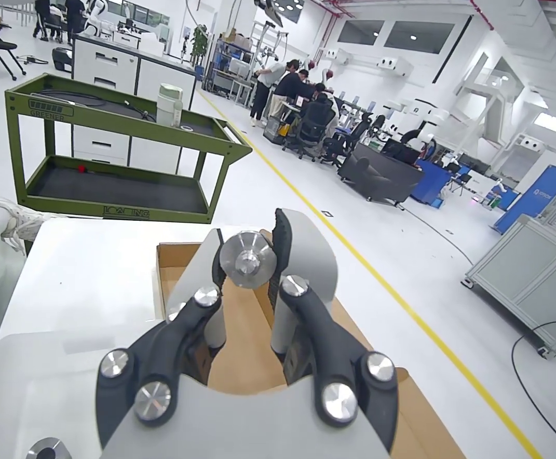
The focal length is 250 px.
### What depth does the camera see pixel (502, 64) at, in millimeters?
~6396mm

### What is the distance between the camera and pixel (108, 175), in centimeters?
~104.6cm

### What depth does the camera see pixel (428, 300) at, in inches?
~81.2in

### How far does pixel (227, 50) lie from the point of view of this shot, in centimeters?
~570.6cm

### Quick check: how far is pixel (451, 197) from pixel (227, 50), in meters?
~7.114m

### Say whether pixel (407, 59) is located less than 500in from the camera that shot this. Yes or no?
yes

